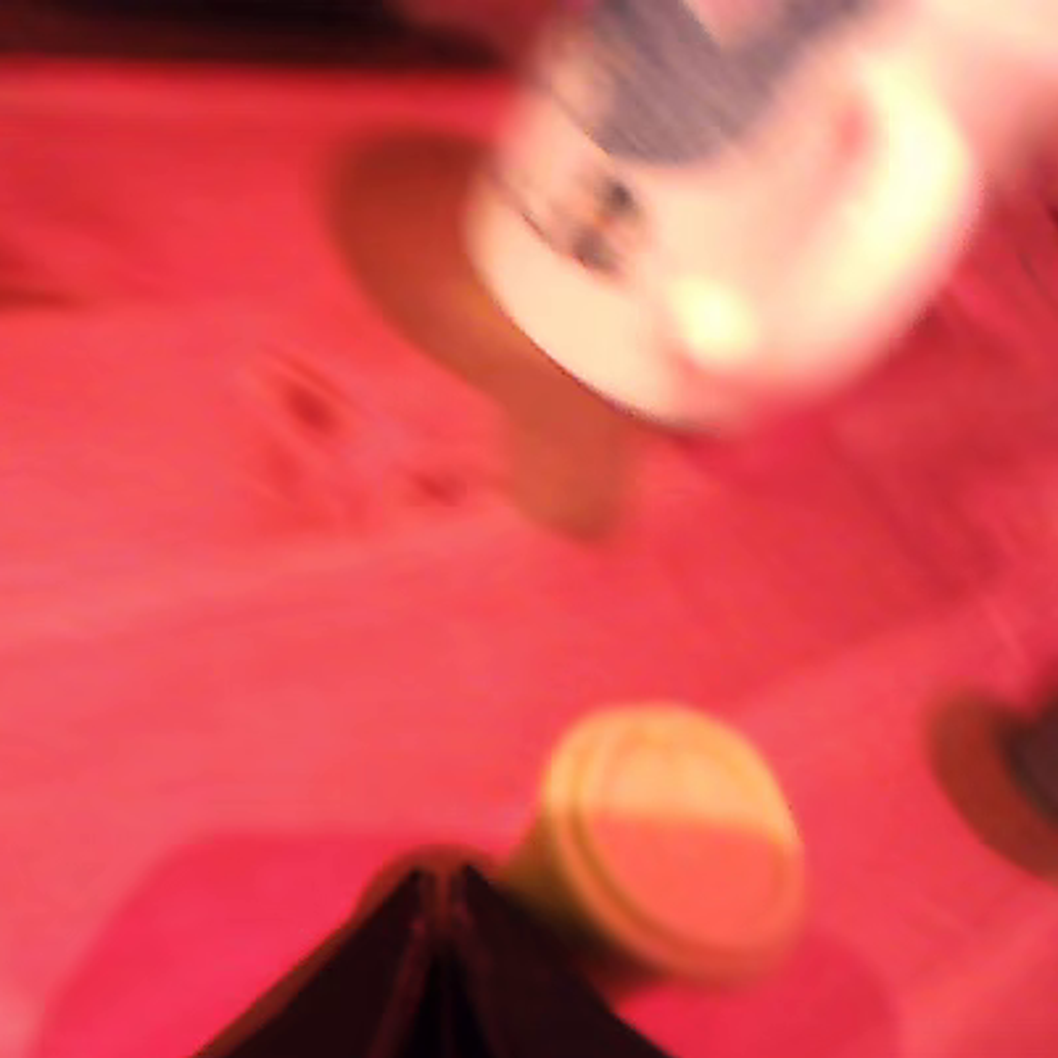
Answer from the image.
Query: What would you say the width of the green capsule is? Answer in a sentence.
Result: The width of the green capsule is 28 mm.
